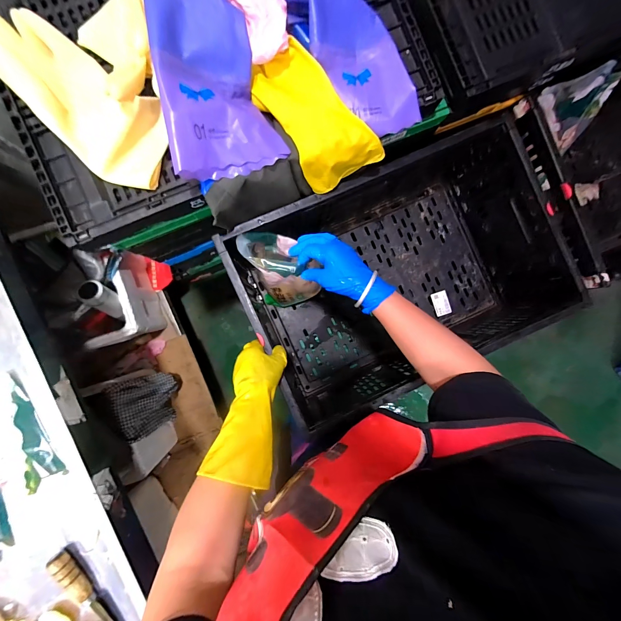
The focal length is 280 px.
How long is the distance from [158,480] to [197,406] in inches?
10.39

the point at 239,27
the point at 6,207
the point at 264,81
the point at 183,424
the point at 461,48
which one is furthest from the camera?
the point at 183,424

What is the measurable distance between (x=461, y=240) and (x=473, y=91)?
351 millimetres

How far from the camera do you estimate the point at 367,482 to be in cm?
23.5

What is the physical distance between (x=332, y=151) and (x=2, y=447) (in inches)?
27.76

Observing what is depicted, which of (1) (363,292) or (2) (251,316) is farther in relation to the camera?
(2) (251,316)

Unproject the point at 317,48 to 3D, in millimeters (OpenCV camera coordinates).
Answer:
(9, -347, 368)

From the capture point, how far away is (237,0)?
1.149 feet

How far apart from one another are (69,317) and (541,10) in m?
1.167

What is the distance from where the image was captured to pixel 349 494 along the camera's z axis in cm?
22.9

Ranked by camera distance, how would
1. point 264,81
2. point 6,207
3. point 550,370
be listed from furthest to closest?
point 550,370 > point 6,207 > point 264,81

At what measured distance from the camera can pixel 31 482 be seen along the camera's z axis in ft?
1.482

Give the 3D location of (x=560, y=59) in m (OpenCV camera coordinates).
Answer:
(0.384, -0.385, 0.426)

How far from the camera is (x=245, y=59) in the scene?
36.5 centimetres

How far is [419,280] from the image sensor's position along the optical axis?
0.712 m

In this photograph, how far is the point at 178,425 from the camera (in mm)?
1007

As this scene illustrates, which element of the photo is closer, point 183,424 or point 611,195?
point 611,195

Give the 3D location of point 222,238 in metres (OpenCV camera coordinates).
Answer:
(-0.151, -0.124, 0.477)

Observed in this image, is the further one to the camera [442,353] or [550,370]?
[550,370]

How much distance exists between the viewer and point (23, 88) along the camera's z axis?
14.28 inches

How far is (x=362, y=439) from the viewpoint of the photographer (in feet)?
0.945

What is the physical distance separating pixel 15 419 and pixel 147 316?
469 mm

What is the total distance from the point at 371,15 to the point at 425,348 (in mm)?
468
